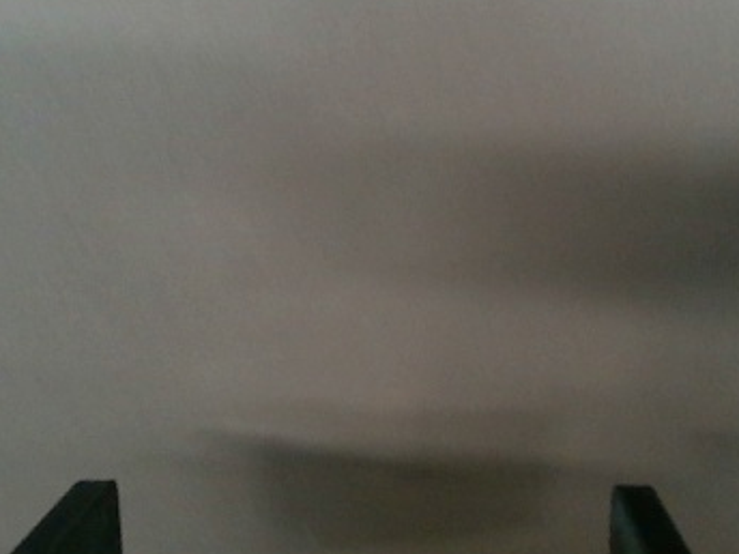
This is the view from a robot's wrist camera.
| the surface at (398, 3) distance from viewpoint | 6.3 inches |
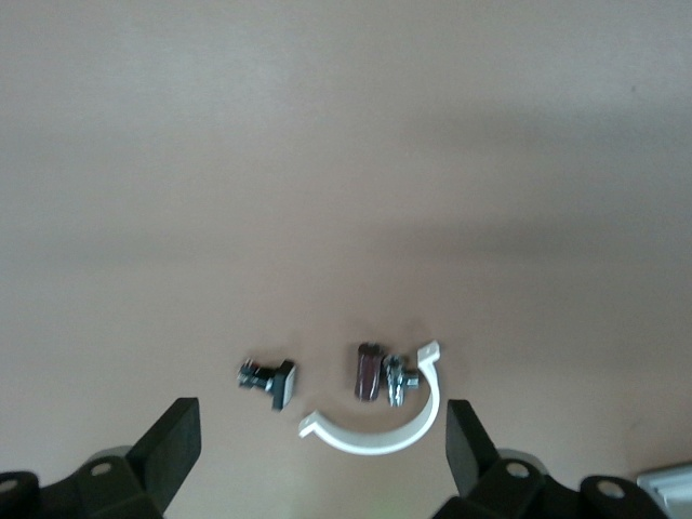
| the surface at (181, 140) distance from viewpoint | 15.9 inches |
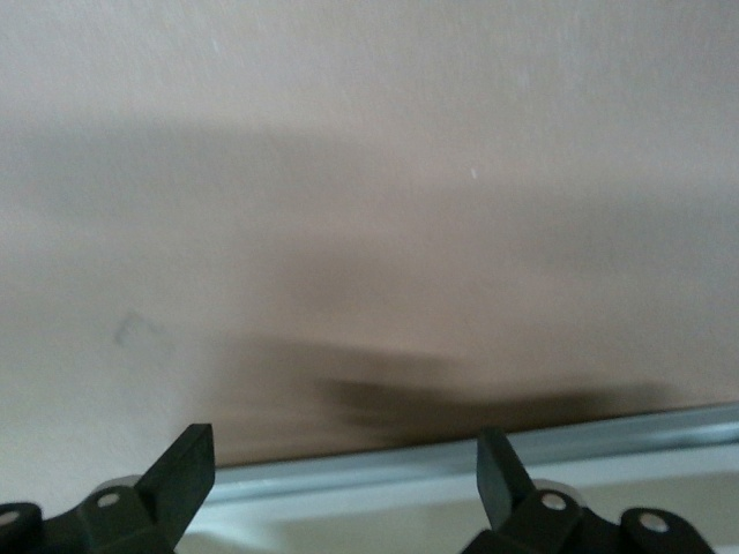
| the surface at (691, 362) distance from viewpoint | 7.2 inches |
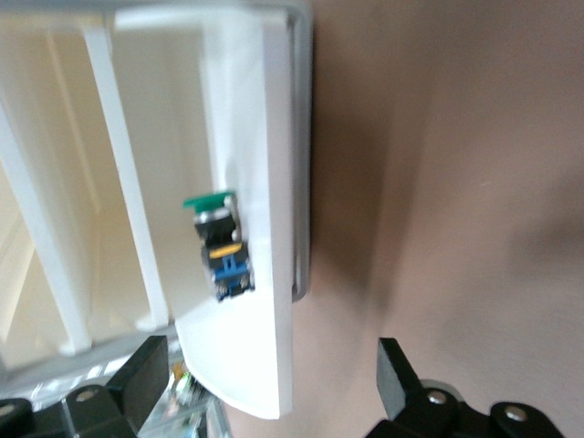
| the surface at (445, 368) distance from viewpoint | 8.6 inches |
